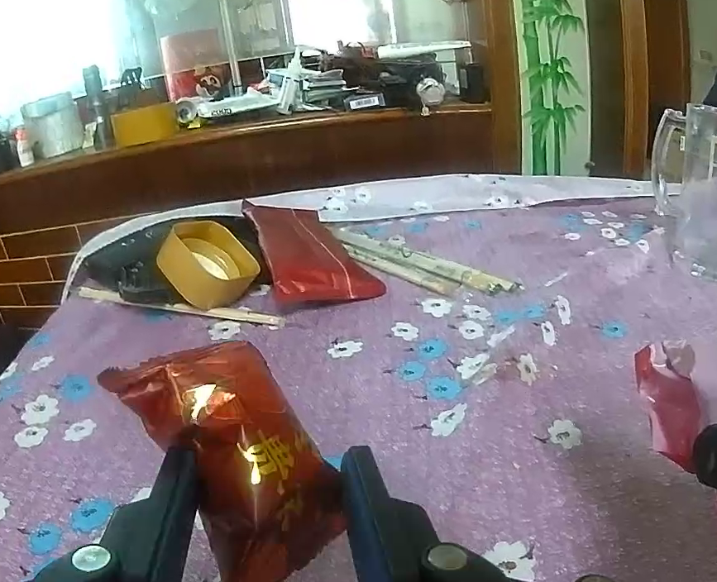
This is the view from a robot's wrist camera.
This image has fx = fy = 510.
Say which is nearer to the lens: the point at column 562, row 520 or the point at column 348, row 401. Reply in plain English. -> Pretty sure it's the point at column 562, row 520.
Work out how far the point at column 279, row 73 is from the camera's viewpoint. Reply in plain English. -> I'd say 75.7 cm.
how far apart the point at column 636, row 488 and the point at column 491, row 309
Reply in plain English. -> 17.7 cm or so.
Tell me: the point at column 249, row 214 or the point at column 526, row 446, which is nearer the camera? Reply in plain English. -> Closer: the point at column 526, row 446
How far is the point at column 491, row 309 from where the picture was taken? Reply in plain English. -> Depth: 35.7 cm.
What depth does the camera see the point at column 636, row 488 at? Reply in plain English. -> It's 20.3 cm away.
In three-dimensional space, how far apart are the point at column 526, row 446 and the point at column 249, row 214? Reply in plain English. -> Just about 31.3 cm.
